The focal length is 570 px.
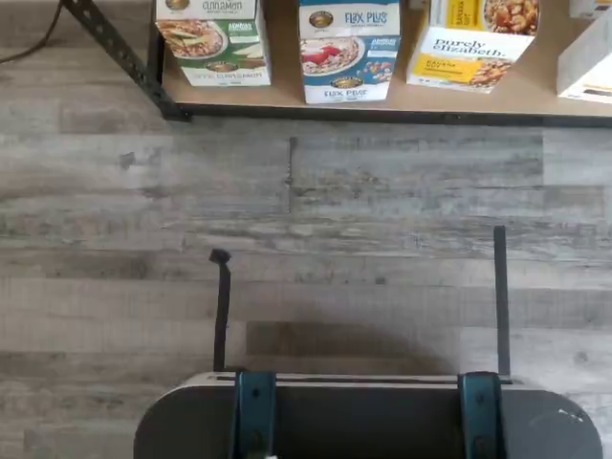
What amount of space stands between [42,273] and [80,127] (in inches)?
10.17

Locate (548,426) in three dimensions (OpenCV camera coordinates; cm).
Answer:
(24.6, 19.6, 61.0)

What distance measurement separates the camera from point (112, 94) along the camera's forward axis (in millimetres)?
1006

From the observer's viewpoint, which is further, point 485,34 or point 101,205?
point 101,205

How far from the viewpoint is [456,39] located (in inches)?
28.83

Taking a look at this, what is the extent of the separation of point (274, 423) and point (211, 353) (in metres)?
0.379

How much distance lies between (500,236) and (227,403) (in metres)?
0.554

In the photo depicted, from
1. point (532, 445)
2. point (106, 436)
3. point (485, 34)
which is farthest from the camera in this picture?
point (106, 436)

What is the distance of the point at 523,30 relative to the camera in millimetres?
705

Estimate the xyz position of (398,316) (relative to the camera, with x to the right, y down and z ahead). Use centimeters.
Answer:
(13.9, 12.5, 95.1)

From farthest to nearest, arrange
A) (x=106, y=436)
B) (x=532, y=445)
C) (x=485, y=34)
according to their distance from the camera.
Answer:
(x=106, y=436) → (x=485, y=34) → (x=532, y=445)

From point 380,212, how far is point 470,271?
0.177m

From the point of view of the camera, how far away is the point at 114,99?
1005 mm

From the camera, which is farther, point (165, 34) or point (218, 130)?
point (218, 130)

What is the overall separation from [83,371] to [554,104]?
87.2cm

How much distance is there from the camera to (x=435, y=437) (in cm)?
61.1

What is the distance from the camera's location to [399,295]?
95.4cm

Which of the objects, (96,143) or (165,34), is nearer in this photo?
(165,34)

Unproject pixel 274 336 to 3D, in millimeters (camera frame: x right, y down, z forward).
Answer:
(-65, 160, 958)

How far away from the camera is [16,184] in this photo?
997mm

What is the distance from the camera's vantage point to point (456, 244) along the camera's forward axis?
958 mm

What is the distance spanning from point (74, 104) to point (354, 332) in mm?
621

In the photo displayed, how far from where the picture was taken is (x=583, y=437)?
0.607 metres
